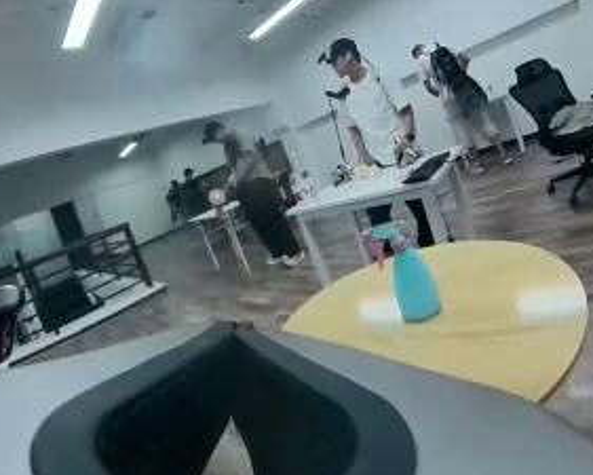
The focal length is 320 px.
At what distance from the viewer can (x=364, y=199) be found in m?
1.878

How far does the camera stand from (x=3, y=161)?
3.183 metres

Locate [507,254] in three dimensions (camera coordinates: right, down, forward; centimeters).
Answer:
(55.2, 6.4, 81.4)

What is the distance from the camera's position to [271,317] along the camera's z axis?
290.2 cm

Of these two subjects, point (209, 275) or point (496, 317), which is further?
point (209, 275)

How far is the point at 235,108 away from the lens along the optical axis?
6133 mm

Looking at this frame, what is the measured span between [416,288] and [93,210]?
23.279ft

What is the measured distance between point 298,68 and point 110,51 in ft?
12.716

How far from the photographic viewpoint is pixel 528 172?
11.593 feet

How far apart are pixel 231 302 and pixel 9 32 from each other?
4770 mm

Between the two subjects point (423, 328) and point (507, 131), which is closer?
point (423, 328)

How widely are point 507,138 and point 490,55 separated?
4.365 feet

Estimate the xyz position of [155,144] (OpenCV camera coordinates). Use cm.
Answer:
(-320.5, -204.9, 660.5)

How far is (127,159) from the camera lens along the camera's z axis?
6.308 metres

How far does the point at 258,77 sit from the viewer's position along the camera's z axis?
659.4cm

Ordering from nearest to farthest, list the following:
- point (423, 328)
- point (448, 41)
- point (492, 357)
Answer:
point (492, 357), point (423, 328), point (448, 41)

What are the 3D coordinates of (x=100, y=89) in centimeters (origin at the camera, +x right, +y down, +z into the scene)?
(-311.3, -227.9, 411.7)

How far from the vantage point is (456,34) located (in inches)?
173.54

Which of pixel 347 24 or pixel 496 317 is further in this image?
pixel 347 24

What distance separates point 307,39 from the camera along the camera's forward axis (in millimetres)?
5809

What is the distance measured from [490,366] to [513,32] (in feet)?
18.447

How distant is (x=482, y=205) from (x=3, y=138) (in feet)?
19.980

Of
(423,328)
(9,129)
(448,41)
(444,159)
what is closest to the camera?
(423,328)
